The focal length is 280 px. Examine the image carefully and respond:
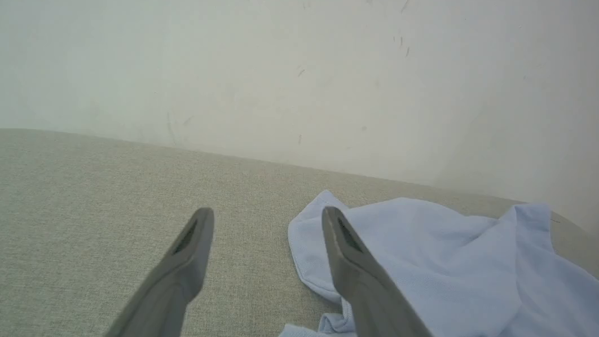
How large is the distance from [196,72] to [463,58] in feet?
1.620

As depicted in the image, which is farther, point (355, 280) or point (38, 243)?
point (38, 243)

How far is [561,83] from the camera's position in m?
0.586

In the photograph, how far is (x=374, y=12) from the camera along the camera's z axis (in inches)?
18.81

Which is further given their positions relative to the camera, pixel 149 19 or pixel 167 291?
pixel 149 19

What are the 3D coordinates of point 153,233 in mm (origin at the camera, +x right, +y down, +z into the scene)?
(-132, 60, 242)

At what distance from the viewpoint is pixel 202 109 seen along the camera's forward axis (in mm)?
535

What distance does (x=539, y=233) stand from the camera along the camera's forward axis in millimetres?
372

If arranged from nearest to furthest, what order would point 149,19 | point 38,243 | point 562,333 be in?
1. point 38,243
2. point 562,333
3. point 149,19

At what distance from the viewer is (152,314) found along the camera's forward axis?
0.059m

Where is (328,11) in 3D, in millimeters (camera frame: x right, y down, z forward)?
(47, -260, 469)

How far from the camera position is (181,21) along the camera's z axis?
17.74 inches

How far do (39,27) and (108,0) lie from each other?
0.136 metres

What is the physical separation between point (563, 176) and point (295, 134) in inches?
27.36

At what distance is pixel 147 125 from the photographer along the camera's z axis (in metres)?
0.539

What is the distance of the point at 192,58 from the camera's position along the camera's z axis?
483 millimetres

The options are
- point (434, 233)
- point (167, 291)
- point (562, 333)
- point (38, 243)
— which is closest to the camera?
point (167, 291)

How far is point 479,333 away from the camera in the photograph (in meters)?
0.214

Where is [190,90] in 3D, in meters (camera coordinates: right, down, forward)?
(-0.206, -0.146, 0.513)

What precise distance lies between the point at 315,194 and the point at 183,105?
0.333 m

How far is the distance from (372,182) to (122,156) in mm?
362

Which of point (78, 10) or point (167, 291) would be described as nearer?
point (167, 291)

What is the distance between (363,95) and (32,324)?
21.64 inches
